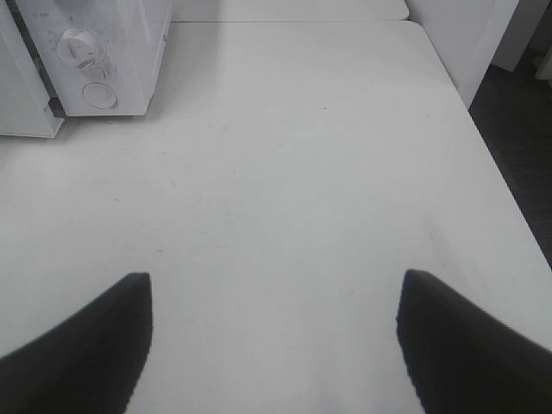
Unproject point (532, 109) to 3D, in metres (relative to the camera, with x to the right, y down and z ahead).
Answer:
(0.947, -0.297, 1.607)

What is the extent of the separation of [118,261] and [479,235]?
347 mm

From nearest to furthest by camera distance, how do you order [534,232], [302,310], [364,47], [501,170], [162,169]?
[302,310] < [162,169] < [364,47] < [534,232] < [501,170]

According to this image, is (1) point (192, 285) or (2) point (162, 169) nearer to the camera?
(1) point (192, 285)

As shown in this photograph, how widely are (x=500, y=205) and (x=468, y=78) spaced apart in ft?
0.68

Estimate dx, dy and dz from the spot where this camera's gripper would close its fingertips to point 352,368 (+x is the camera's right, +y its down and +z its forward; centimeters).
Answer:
(6.0, 10.9, 22.0)

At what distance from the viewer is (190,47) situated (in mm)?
635

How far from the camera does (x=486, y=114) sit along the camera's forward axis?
1590 millimetres

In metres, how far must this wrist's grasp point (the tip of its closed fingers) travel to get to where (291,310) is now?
0.26

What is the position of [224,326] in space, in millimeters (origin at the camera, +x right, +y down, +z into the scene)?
(-43, 114, 362)

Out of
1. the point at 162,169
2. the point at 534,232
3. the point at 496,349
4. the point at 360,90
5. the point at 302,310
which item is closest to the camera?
the point at 496,349

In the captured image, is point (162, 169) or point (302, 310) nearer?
point (302, 310)

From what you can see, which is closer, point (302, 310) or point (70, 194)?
point (302, 310)

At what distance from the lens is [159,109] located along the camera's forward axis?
1.786ft

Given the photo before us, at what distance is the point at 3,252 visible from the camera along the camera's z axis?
407mm

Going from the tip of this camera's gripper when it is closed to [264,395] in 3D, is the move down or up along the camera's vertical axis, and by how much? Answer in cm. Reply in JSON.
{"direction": "down", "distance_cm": 12.4}

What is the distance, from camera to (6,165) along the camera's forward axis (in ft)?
1.57

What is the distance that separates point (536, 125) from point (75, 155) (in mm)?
1585

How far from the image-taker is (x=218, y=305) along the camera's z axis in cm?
37.4

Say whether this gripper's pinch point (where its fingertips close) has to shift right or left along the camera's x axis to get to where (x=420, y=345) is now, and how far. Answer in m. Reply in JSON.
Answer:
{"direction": "right", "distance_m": 0.035}

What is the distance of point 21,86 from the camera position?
1.512 feet

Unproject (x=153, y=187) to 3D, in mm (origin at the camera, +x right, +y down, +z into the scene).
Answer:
(-131, -3, 460)

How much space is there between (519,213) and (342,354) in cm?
24.5

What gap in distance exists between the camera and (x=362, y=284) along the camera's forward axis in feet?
1.28

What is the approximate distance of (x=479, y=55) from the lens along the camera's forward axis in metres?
0.55

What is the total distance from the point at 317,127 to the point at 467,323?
45.1 cm

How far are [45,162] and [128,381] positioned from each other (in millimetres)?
446
